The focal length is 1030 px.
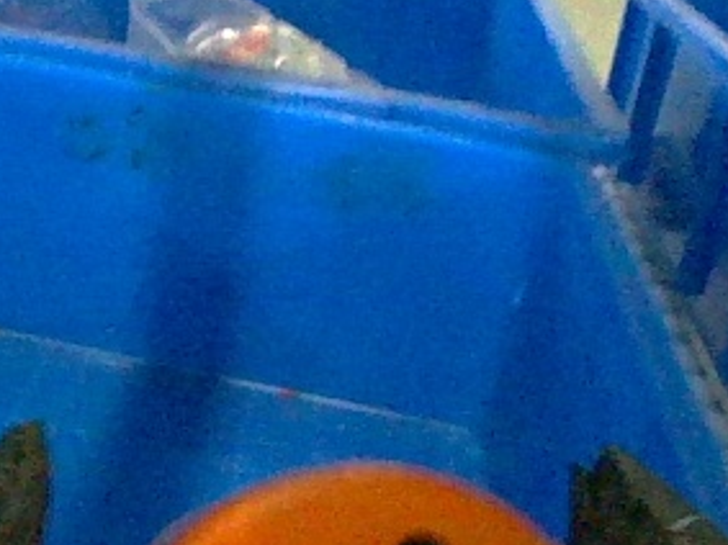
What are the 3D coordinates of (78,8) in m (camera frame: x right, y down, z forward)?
(-0.200, -0.185, 0.692)

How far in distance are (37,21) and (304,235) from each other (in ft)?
0.775

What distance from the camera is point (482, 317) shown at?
1.731ft

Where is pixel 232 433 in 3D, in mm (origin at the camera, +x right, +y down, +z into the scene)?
(-68, 82, 530)

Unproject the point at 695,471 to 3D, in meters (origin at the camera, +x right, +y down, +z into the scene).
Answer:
(0.095, 0.057, 0.325)

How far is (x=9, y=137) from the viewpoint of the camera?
50.2 cm

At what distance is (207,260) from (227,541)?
45.0 cm

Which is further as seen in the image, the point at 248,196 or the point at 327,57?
the point at 327,57

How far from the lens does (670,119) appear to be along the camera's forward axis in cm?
80.2

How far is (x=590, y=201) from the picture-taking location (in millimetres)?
473

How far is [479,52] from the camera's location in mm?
908

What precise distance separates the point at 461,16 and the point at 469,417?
1.506 ft

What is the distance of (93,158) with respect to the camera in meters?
0.505

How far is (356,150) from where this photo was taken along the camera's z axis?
0.502 metres

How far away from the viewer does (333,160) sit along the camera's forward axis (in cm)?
50.4

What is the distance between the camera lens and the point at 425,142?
19.71 inches

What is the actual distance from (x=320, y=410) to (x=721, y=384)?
0.804 feet

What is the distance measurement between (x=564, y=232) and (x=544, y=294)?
0.102 feet

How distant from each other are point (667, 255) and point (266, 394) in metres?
0.340

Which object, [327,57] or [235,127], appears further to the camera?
[327,57]
